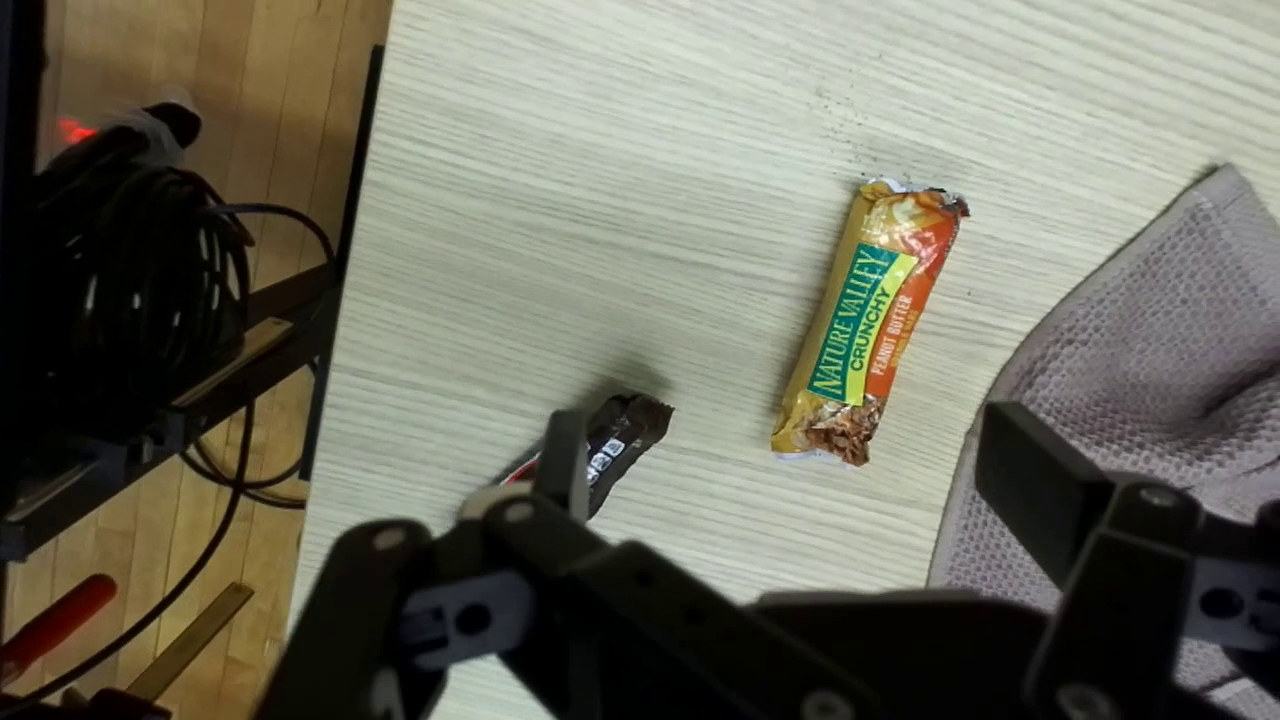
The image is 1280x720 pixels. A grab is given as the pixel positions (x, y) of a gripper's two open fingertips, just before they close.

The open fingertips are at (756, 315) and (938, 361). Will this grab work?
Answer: Yes

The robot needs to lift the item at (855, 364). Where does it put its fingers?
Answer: [[790, 308], [917, 339]]

